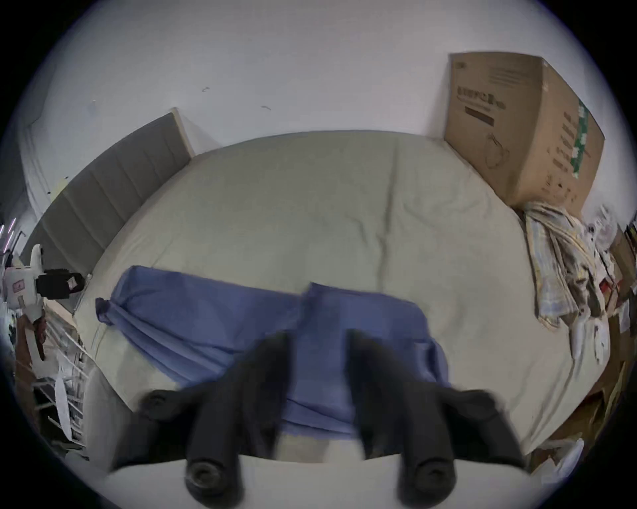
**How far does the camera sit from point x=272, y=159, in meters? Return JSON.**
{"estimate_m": 0.613}

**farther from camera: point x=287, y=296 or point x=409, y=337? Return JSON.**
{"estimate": "point x=287, y=296"}

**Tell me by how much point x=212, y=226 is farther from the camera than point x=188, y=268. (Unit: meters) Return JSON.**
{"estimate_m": 0.075}

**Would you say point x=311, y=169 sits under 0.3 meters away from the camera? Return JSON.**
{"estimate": false}

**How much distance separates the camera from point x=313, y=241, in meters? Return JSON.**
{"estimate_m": 0.329}

